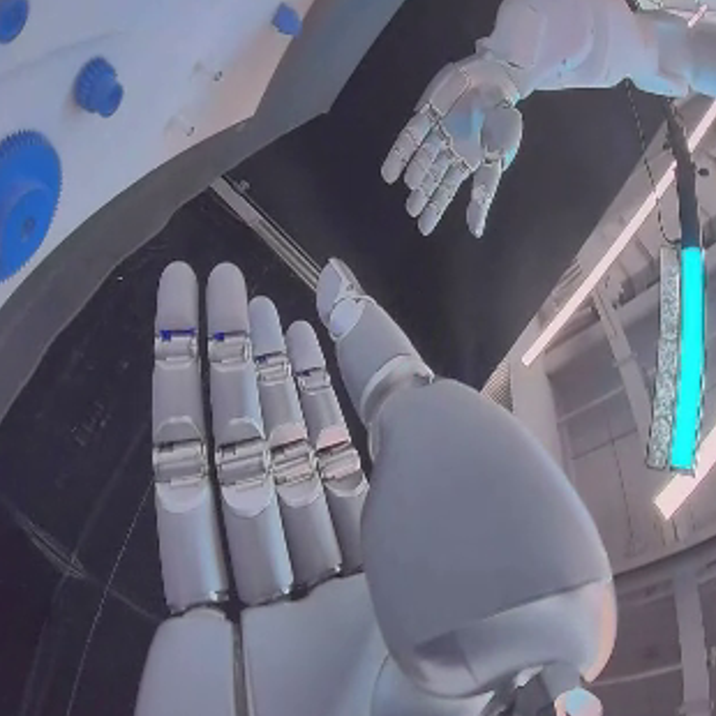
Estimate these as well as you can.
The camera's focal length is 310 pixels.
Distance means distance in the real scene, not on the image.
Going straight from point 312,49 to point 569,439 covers 314.7 cm.
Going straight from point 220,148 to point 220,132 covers 2.3 cm.
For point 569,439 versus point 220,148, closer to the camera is point 220,148.
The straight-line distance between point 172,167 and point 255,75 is 9.4 cm.
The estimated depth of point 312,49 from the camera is 28.1 cm.
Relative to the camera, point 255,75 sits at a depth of 21.9 cm.
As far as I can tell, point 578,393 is 246.7 cm from the camera.
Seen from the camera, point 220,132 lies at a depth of 23.6 cm.
